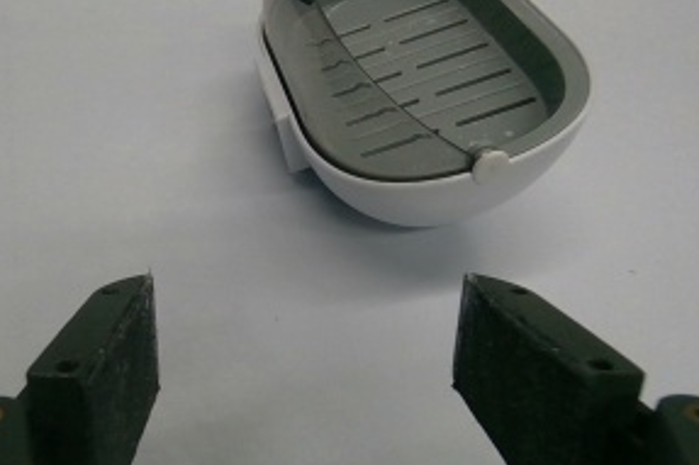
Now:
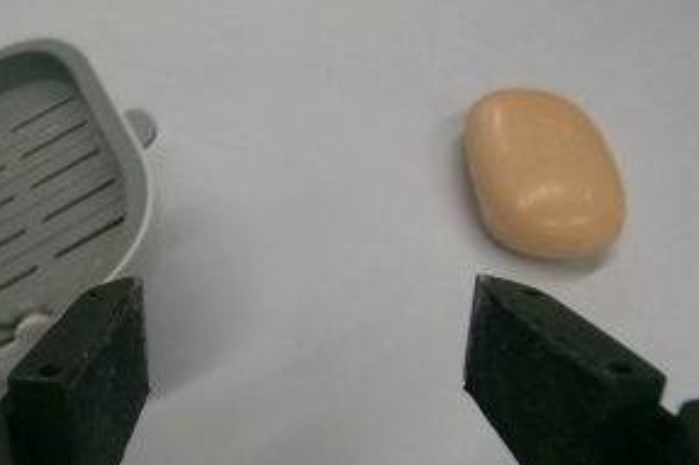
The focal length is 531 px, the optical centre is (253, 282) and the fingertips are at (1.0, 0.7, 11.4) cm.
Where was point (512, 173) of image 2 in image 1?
out of view
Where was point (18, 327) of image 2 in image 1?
[481, 158]
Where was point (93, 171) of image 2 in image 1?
[485, 60]
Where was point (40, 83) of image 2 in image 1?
out of view
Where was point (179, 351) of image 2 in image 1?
[520, 250]
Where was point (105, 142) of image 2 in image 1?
[500, 38]
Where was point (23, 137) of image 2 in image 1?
[400, 27]
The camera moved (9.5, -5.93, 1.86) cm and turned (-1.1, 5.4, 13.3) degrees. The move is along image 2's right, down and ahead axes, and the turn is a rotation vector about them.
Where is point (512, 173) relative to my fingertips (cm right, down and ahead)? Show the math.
Match in image 1: out of view, so can't triangulate
Depth ≈ 20.3 cm
Right of the camera = (x - centre x) × depth / focal length = (512 - 253) × 20.3 / 531 = 9.9 cm
Down from the camera = (y - centre y) × depth / focal length = (173 - 282) × 20.3 / 531 = -4.2 cm
Offset = (right, down, depth) - fingertips = (9.9, -4.2, 20.3) - (1.0, 0.7, 11.4) = (8.9, -4.9, 8.9) cm
Would the fingertips close on that exact spot? no
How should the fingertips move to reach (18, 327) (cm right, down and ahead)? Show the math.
Match in image 1: (481, 158)
Lens distortion: small
Corrected for the turn = (481, 158) rotated by (1.1, -5.4, -13.3) degrees = (391, 109)
Shift in x = 391 - 18 = 373 px
Pixels from centre = 391 - 253 = 138 px
Depth = (focal length × move right - pixels from centre × move ahead) / shift = (531 × 9.5 - 138 × 1.86) / 373 = (5044.5 - 256.68) / 373 = 4787.82 / 373 = 12.8 cm
Right of the camera = (x - centre x) × depth / focal length = (18 - 253) × 12.8 / 531 = -5.7 cm
Down from the camera = (y - centre y) × depth / focal length = (327 - 282) × 12.8 / 531 = 1.1 cm
Offset = (right, down, depth) - fingertips = (-5.7, 1.1, 12.8) - (1.0, 0.7, 11.4) = (-6.7, 0.4, 1.4) cm
Would the fingertips close on that exact spot? no
